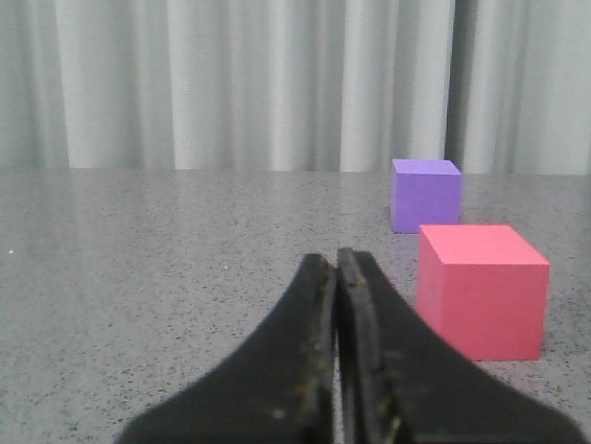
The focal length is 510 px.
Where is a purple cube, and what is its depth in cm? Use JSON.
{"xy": [425, 185], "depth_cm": 48.1}
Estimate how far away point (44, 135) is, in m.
0.737
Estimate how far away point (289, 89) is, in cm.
69.7
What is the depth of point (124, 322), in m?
0.333
